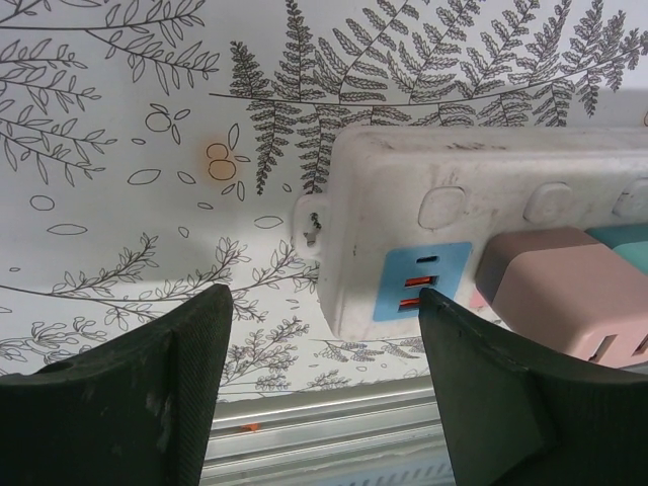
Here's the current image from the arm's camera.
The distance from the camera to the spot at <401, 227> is 12.7 cm.
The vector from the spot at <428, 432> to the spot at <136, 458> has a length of 25.8 cm.
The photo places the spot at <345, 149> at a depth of 12.6 cm.
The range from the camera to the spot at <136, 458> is 7.5 cm.
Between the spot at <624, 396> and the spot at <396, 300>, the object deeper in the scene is the spot at <396, 300>.
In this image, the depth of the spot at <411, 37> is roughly 12.4 cm.
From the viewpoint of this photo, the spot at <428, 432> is 28.5 cm away.
